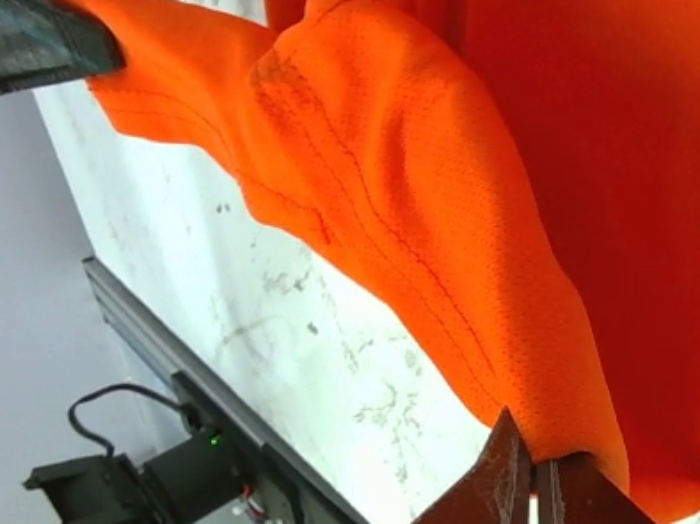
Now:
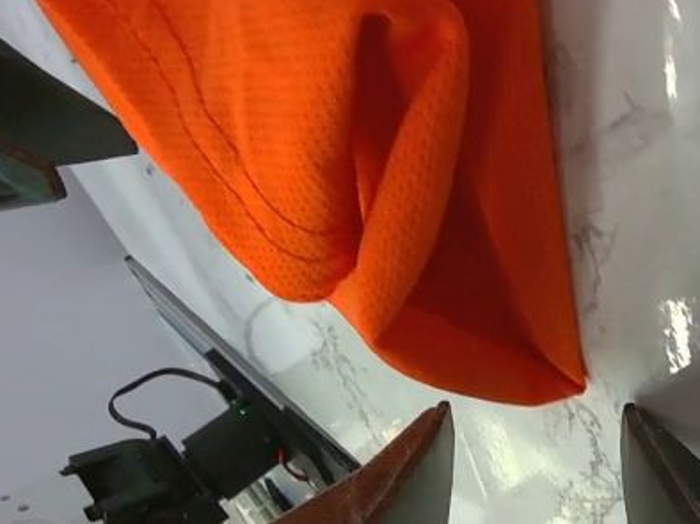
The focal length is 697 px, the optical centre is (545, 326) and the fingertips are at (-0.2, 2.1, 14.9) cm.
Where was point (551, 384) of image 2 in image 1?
[699, 489]
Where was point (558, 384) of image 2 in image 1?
out of view
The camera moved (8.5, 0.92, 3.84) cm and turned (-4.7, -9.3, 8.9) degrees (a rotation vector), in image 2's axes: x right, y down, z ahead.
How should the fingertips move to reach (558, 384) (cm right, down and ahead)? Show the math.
Match in image 1: out of view, so can't triangulate
Depth by eye ≈ 15.1 cm
Right of the camera = (x - centre x) × depth / focal length = (558 - 545) × 15.1 / 697 = 0.3 cm
Down from the camera = (y - centre y) × depth / focal length = (384 - 326) × 15.1 / 697 = 1.3 cm
From the fingertips = (right, down, depth) - fingertips = (0.3, 1.3, 15.1) - (-0.2, 2.1, 14.9) = (0.5, -0.8, 0.2) cm
If I closed now, would that point be between the fingertips? maybe
